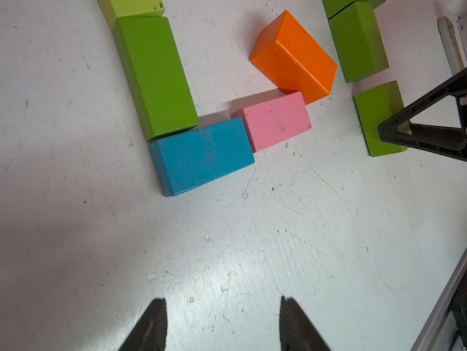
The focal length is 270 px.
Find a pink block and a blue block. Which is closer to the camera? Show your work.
Pink block: at (277, 120), depth ≈ 18.6 cm
Blue block: at (194, 156), depth ≈ 14.8 cm
Compare the depths: 14.8 < 18.6
Closer to the camera: blue block
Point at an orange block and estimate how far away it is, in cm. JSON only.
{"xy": [290, 58], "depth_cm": 18.4}
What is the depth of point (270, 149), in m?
0.199
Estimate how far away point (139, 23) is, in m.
0.143
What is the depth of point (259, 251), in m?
0.181
